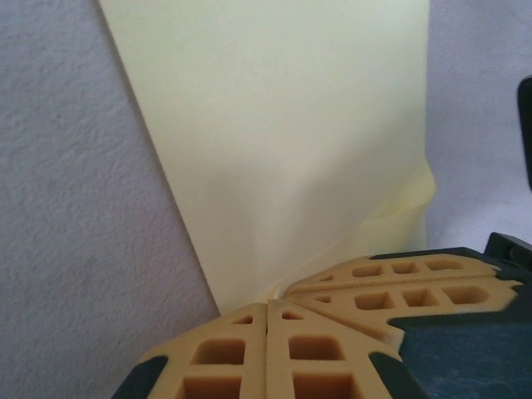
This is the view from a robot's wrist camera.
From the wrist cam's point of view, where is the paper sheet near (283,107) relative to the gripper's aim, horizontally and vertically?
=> 5 millimeters to the right / 56 millimeters up.
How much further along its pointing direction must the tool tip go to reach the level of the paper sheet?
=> Roughly 17 millimeters.
